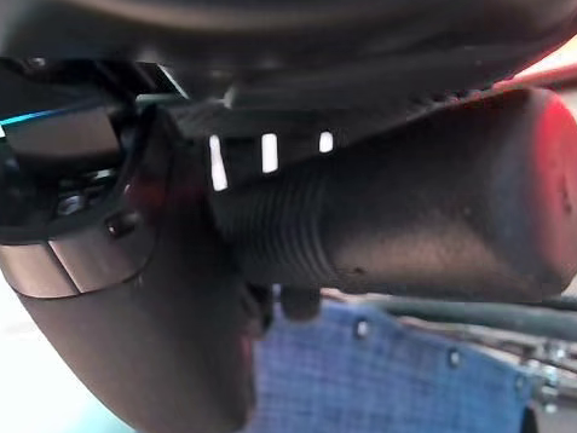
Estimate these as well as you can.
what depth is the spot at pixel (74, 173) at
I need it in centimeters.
5.9
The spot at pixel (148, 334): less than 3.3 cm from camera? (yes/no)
no
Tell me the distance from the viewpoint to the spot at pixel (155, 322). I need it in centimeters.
6.6
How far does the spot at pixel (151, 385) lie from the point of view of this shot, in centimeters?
7.4
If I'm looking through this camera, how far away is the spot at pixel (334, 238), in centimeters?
6.8
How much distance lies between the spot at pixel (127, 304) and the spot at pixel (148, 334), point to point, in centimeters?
0.9
